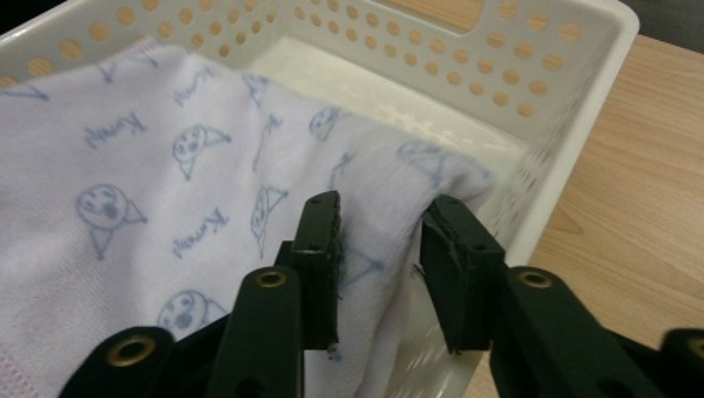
Input: Let me know whether the cloth located at (x=166, y=191) is farther from the camera than 30 centimetres. Answer yes or no.
Output: No.
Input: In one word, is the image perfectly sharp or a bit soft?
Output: Soft
Input: Estimate the real-world distance between the cloth located at (x=166, y=191) and the surface at (x=160, y=77). In centimeters, please. Just the number.
Output: 6.3
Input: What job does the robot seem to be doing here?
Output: Moving fabric into or out of a basket
Input: Does the surface at (x=595, y=93) fall at a range of less than 7.2 centimetres from the camera? Answer yes or no.
Output: No.
Input: Along the viewing direction, how far away is the surface at (x=630, y=35)? In centimeters, please. Just the number.
Output: 13.9
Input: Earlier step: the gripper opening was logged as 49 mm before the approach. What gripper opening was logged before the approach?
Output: The gripper opening was logged as 49 mm.
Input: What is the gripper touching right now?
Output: A white fabric with blue drawings
